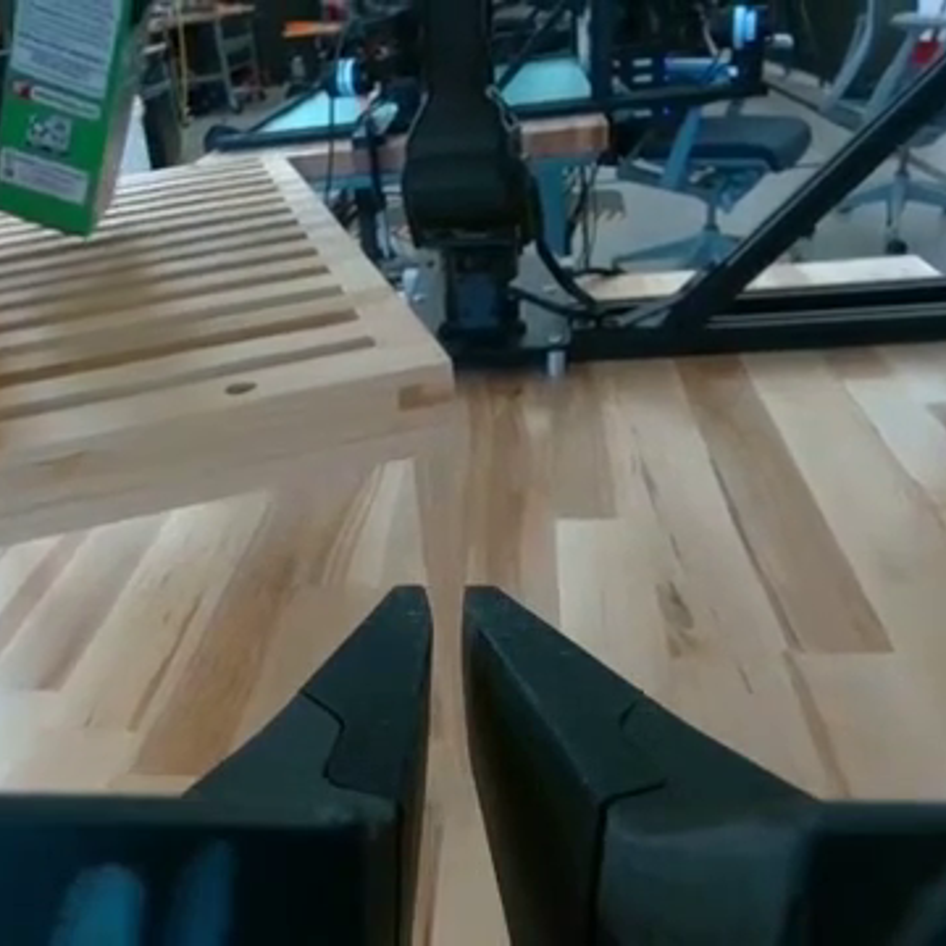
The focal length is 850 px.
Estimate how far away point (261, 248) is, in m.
0.347
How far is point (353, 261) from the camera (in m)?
0.315
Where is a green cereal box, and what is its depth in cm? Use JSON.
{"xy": [74, 48], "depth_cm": 32.9}
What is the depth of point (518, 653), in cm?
8.4
